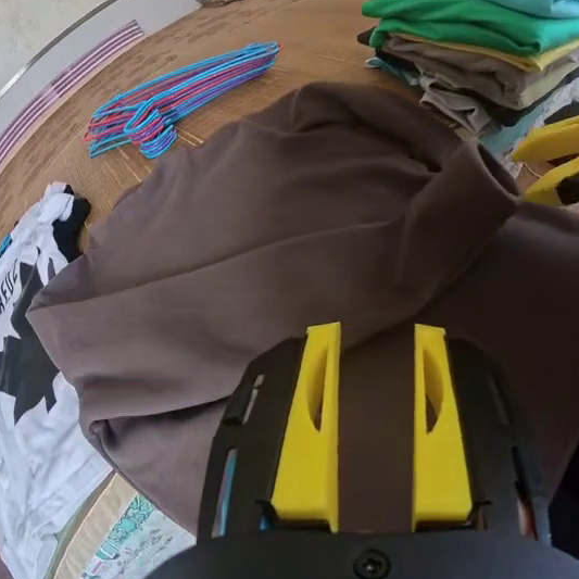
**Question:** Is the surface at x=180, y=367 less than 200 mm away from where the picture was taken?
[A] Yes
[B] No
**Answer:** B

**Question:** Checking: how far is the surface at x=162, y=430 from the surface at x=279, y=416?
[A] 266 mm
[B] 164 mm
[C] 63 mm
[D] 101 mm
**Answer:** A

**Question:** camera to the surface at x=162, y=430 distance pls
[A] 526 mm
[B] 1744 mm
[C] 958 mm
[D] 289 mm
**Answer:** D

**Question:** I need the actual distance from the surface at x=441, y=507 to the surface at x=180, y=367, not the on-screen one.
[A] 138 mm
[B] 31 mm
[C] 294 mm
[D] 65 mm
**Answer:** C

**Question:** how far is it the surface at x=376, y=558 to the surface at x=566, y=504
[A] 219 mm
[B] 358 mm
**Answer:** A

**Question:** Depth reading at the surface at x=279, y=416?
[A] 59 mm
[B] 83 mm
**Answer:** B

